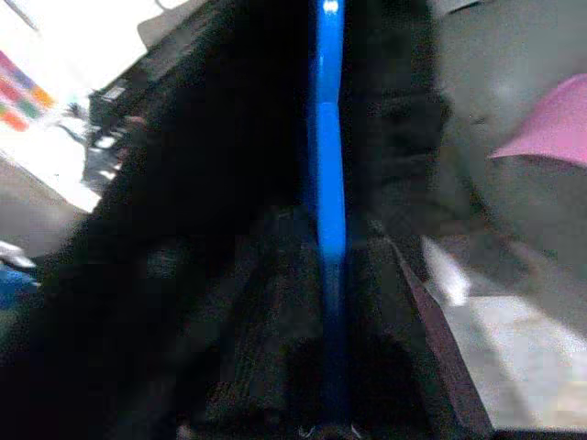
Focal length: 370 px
please estimate depth for the point at 337,211
Give it in centimetres. Answer in JSON.
Answer:
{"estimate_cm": 8.2}
Say the depth of the point at 516,261. Give it in centimetres. Answer in JSON.
Answer:
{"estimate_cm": 95.9}
depth from camera for the point at 350,301
Give it in centimetres. Answer in JSON.
Answer:
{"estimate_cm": 6.9}
What distance separates the point at 337,377 from the camera in centimetres? Answer in JSON.
Answer:
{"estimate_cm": 6.7}
Of the two, the point at 543,276 and the point at 554,424, which one is farther back? Answer in JSON.
Answer:
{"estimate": "point at 543,276"}
Are the camera and the point at 491,390 separated by more than 200cm? Answer in JSON.
Answer:
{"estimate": false}
need distance the point at 543,276 to the point at 337,377
Give it in centimetres. Answer in JSON.
Answer:
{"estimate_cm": 103.7}
how far the point at 491,390 from the point at 337,211
Give it in centimetres. Answer in JSON.
Answer:
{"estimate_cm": 94.5}
